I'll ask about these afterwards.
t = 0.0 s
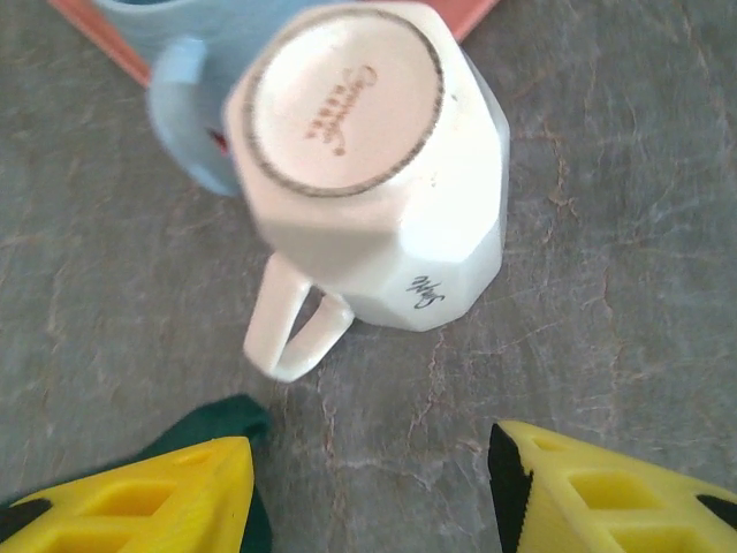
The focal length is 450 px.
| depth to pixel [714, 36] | 193 mm. |
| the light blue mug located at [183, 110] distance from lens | 156 mm. |
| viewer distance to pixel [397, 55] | 100 mm. |
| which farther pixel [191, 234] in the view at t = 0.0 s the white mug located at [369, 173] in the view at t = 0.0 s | Pixel [191, 234] in the view at t = 0.0 s. |
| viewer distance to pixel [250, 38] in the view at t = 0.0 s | 165 mm. |
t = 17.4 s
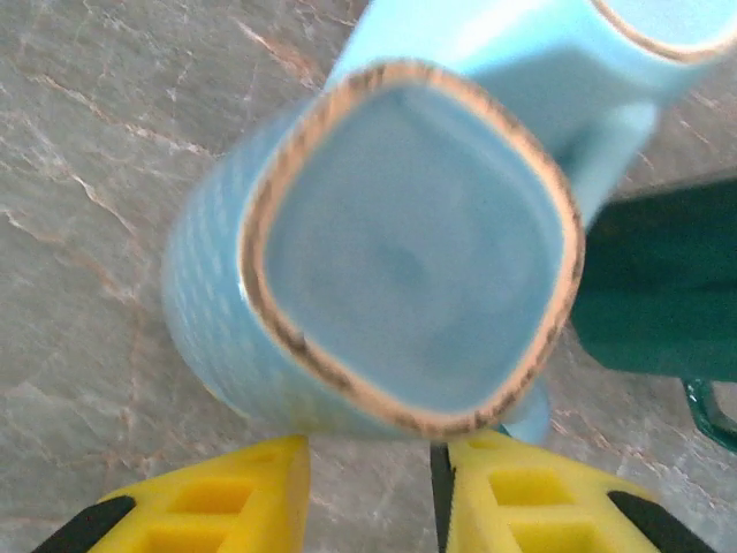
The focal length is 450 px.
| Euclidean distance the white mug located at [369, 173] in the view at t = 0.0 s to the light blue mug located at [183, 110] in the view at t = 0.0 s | 95 mm. |
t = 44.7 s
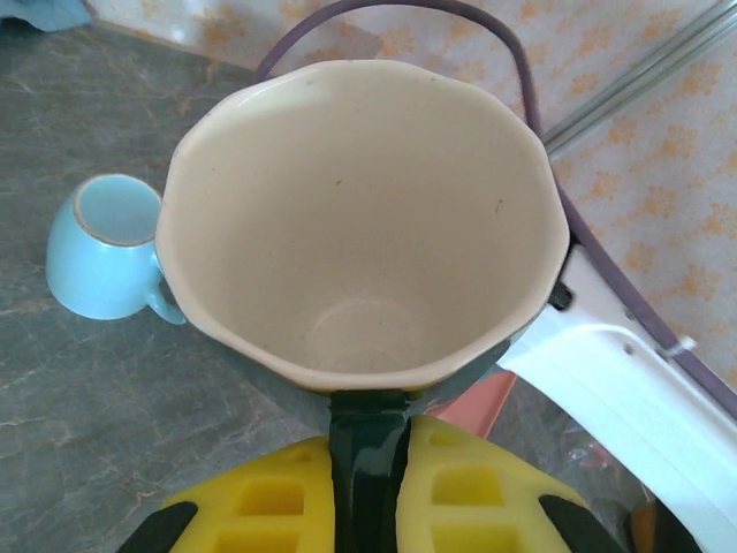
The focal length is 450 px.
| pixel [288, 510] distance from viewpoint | 70 mm. |
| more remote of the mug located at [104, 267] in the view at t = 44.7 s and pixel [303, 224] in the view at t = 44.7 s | The mug located at [104, 267] in the view at t = 44.7 s. |
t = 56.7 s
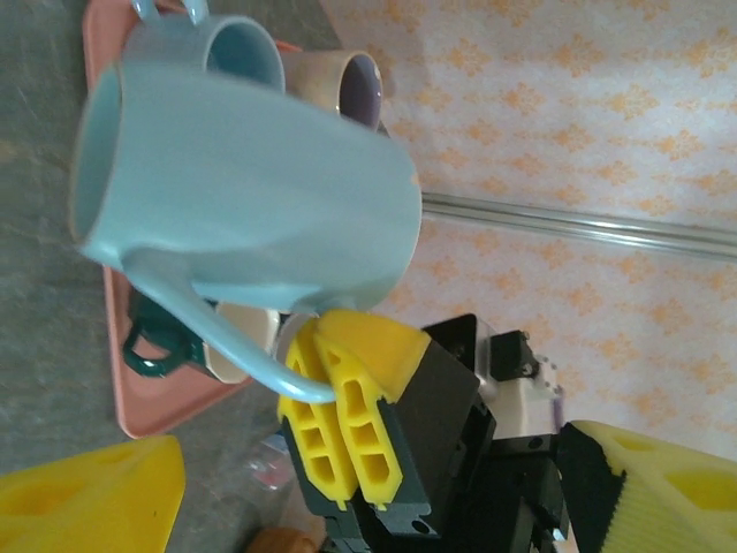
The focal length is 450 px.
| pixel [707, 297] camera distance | 684 mm. |
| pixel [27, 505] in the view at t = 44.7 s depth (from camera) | 291 mm. |
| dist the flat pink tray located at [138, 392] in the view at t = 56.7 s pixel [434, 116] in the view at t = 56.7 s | 537 mm. |
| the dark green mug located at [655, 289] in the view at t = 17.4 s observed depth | 160 mm. |
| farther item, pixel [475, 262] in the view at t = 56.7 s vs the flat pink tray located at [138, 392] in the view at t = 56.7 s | Pixel [475, 262] in the view at t = 56.7 s. |
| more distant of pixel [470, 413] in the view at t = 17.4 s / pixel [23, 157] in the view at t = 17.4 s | Pixel [23, 157] in the view at t = 17.4 s. |
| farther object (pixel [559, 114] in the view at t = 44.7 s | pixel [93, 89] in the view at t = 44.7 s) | Pixel [559, 114] in the view at t = 44.7 s. |
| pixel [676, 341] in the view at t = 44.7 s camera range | 211 mm. |
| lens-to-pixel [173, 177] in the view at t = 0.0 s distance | 243 mm. |
